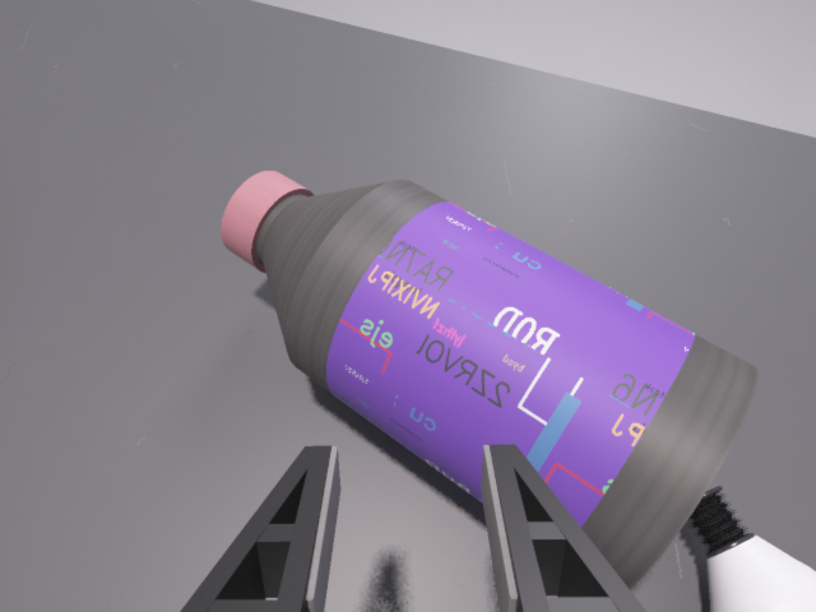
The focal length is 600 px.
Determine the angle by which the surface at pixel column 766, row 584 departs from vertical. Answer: 55°
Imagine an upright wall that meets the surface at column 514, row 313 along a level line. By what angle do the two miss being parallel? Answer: 86°
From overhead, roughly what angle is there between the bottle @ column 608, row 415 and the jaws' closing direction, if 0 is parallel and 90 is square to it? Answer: 37°
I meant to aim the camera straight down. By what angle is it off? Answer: 31°
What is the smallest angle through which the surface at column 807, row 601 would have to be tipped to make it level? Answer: 11°
